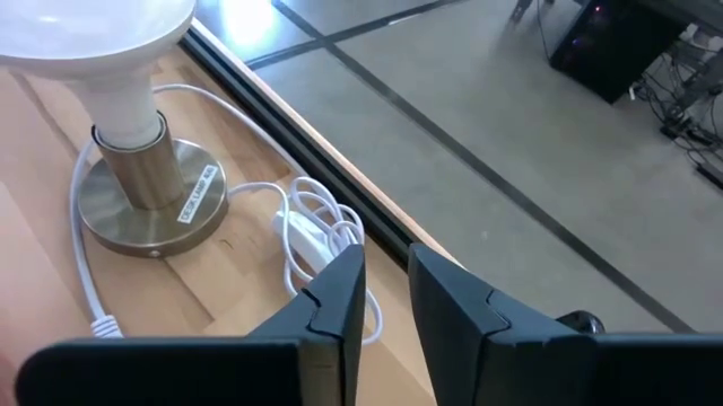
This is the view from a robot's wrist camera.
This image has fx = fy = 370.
The white-globed lamp @ (86, 43): lateral and vertical shift needed to align the TCP? (in cm) Use signs: + is right and down.
-10.9, -6.3

What forward distance along the gripper's axis separates the fingertips from the white-globed lamp @ (86, 43)? (in cm)
4.7

